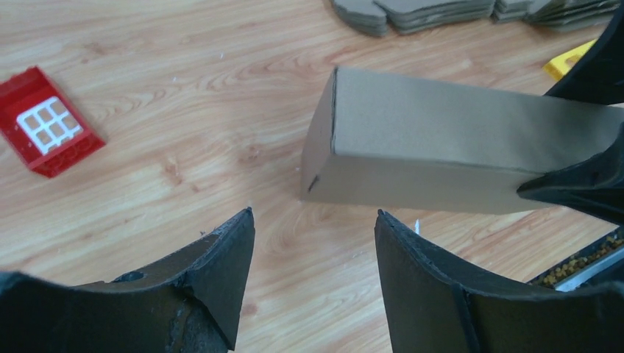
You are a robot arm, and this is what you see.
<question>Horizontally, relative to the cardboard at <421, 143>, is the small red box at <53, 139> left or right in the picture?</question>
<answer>left</answer>
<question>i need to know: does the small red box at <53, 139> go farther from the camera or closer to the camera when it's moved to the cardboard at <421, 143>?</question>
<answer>closer</answer>
